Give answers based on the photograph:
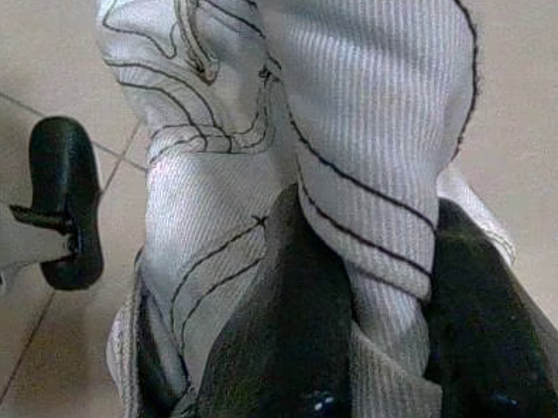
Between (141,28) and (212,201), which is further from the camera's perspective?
(141,28)

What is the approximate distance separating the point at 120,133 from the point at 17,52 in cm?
13.9

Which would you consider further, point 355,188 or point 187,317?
point 187,317

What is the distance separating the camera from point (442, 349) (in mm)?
61

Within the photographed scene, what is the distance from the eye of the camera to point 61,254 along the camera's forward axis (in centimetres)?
62.6

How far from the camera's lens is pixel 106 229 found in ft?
2.207

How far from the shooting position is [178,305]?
0.111m

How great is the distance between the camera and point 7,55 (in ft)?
2.069

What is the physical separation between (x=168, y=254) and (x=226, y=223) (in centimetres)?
1.3

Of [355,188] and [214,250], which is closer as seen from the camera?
[355,188]

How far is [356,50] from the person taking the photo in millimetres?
60

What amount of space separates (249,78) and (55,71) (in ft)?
1.838

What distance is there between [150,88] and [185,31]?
0.065 ft

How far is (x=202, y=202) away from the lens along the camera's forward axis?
4.85 inches

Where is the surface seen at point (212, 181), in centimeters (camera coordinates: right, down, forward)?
(-1.4, -0.6, 12.7)

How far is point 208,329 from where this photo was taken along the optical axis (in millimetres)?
103

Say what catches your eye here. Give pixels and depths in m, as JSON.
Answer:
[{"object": "pale grey jeans", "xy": [228, 115], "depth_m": 0.138}]

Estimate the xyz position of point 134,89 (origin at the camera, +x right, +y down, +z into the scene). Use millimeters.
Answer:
(-39, -33, 158)
